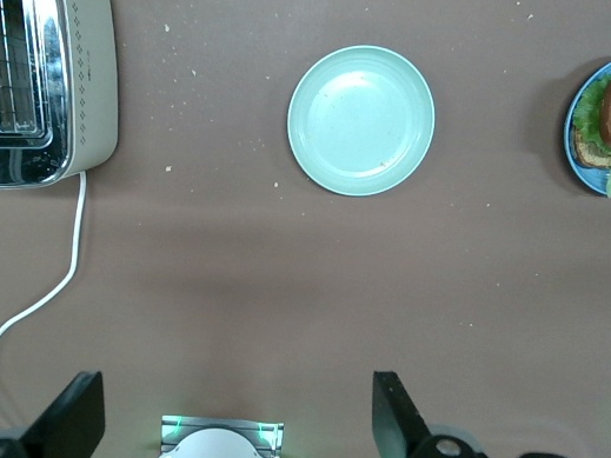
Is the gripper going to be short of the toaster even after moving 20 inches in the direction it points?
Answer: no
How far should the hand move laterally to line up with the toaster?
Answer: left by 9.7 inches
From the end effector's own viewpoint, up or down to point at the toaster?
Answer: up
